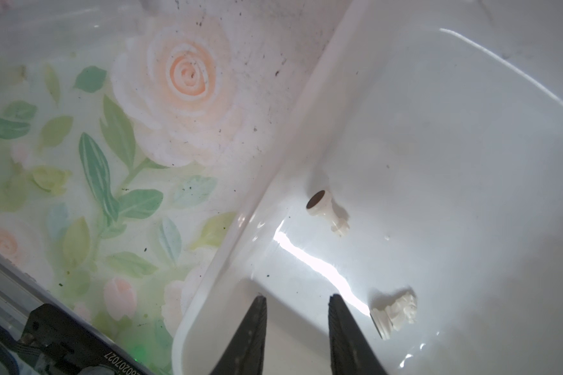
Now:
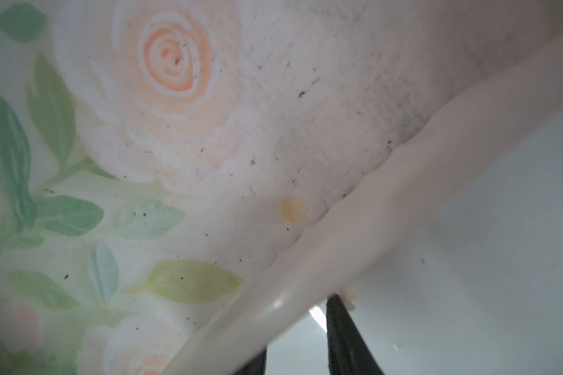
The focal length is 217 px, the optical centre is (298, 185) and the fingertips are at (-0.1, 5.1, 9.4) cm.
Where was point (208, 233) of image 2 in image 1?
[235, 188]
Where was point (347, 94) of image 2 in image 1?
[307, 63]
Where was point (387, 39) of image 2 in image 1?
[323, 20]
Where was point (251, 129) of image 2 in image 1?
[249, 106]
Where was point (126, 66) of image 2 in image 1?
[160, 88]
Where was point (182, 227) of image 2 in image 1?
[217, 189]
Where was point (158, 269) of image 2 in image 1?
[206, 225]
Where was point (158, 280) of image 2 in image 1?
[208, 234]
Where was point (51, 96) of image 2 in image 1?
[116, 122]
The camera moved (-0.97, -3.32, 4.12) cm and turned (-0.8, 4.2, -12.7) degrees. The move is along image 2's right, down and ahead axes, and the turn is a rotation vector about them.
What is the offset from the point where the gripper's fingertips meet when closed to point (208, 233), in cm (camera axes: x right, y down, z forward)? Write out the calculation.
In image 1: (235, 188)
Lens distortion: small
With the camera's turn undone = (235, 188) rotated by (0.8, -4.2, 12.7) degrees = (219, 169)
Parallax in y = 169 - 233 = -64 px
Pixels from centre = 169 - 185 = -16 px
Depth = (focal length * move down - pixels from centre * move ahead) / parallax = (217 * (-3.32) - (-16) * 4.12) / (-64) = (-720.44 - (-65.92)) / (-64) = -654.52 / (-64) = 10.2 cm
Right of the camera: about -4.2 cm
Down from the camera: about 2.1 cm
Offset = (right, down, depth) - fingertips = (-4.2, 2.1, 10.2) - (-0.1, 5.1, 9.4) = (-4.1, -3.0, 0.8) cm
Between the fingers? no
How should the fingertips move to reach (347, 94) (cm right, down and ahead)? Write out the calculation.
In image 1: (307, 63)
Lens distortion: small, but non-square pixels can throw off triangulation
Depth: about 8.9 cm
Right of the camera: about 2.0 cm
Down from the camera: about -3.5 cm
Offset = (right, down, depth) - fingertips = (2.0, -3.5, 8.9) - (-0.1, 5.1, 9.4) = (2.1, -8.6, -0.5) cm
Between the fingers? no
